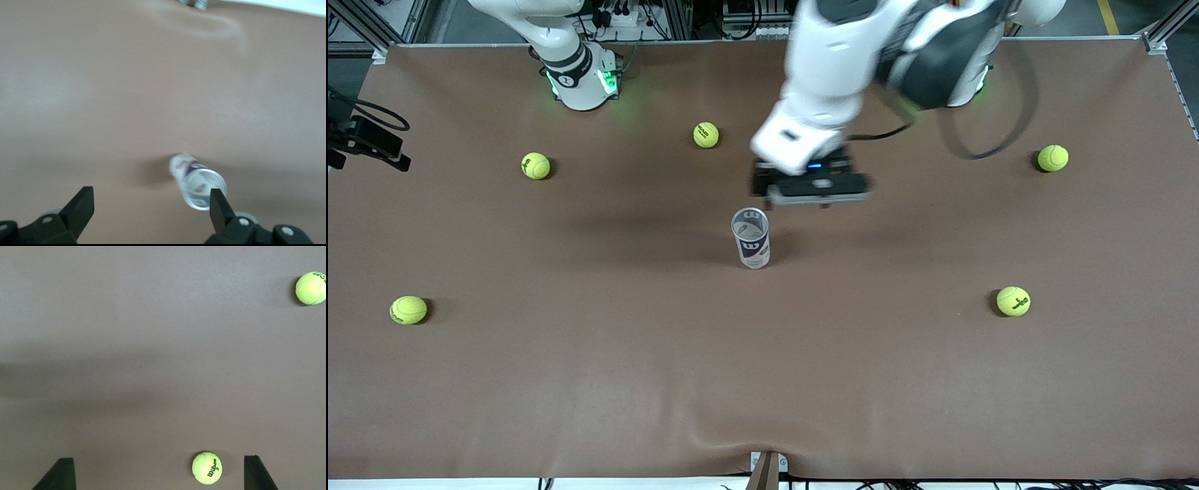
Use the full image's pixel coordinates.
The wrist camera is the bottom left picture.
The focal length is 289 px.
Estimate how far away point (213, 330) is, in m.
0.64
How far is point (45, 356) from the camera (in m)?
0.65
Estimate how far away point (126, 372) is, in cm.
65.5
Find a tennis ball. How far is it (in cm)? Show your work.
Position in the image: (207, 468)
Endpoints: (192, 471), (222, 464)
Span in the image = √((222 − 192)² + (471 − 464)²) = 31 px
Physical span ≈ 7.1 cm
Distance from the camera = focal length × physical span ÷ span in the image = 289 × 7.1 ÷ 31 = 66.2 cm
